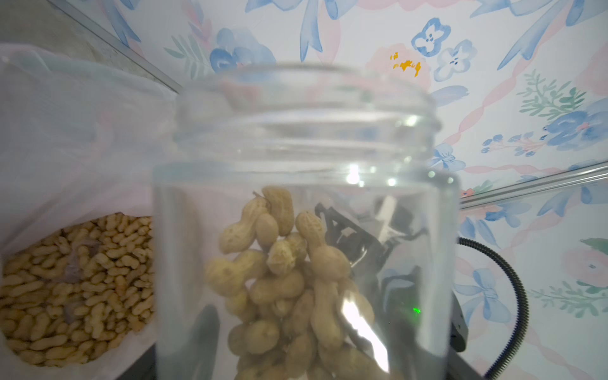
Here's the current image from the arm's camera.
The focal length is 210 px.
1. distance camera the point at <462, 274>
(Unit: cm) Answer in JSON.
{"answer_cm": 69.7}
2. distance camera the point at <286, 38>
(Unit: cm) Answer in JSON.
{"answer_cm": 42.4}
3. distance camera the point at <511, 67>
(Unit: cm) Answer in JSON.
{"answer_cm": 42.0}
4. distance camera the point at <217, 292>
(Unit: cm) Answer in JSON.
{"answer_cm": 6.8}
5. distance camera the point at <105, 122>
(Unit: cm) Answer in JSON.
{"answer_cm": 18.7}
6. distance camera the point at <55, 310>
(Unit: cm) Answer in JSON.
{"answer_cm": 27.9}
